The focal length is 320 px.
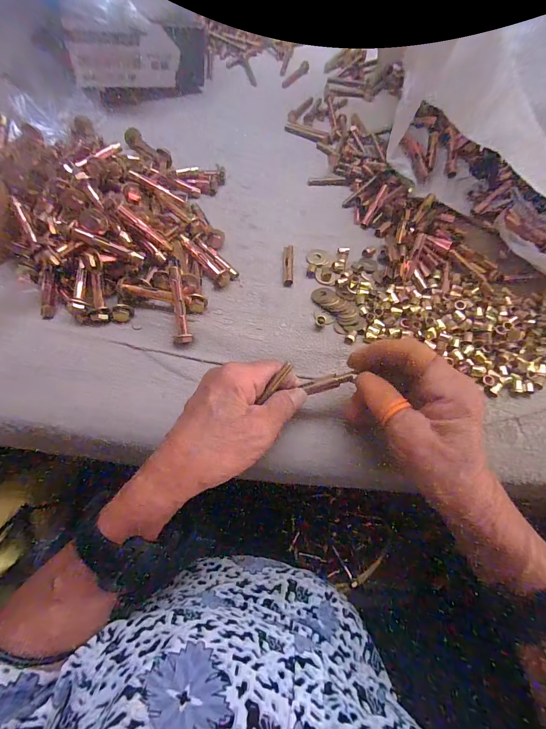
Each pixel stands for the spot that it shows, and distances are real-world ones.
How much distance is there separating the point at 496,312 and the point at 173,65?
1.588 ft

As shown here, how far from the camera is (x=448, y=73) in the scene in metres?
0.31

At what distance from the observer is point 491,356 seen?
29.1cm

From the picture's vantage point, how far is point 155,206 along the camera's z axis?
1.072 feet

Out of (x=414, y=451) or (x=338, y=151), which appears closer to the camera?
(x=414, y=451)

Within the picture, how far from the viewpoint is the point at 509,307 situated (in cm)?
30.7

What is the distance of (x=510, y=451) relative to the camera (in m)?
0.27

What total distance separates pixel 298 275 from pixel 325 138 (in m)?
0.22

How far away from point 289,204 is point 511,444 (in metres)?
0.33

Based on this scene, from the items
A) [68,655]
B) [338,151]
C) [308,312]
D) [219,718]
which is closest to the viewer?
[219,718]

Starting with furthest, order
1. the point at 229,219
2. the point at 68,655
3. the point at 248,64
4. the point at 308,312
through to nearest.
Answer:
the point at 248,64 → the point at 229,219 → the point at 308,312 → the point at 68,655

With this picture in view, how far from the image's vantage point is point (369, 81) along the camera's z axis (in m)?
0.47

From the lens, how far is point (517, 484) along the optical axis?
26.0 centimetres

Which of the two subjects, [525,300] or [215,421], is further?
[525,300]

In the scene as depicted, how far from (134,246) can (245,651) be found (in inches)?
12.49

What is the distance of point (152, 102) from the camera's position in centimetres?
43.0

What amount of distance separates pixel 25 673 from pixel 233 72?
0.68 metres

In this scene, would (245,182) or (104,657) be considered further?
(245,182)

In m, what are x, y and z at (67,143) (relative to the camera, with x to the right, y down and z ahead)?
(-0.215, -0.231, 0.338)

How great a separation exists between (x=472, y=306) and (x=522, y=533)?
0.637 feet

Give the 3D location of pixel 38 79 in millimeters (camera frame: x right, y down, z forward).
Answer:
(-266, -323, 366)

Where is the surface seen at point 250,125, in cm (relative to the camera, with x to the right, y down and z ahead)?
(-3.0, -31.9, 43.1)

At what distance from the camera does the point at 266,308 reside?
0.31m
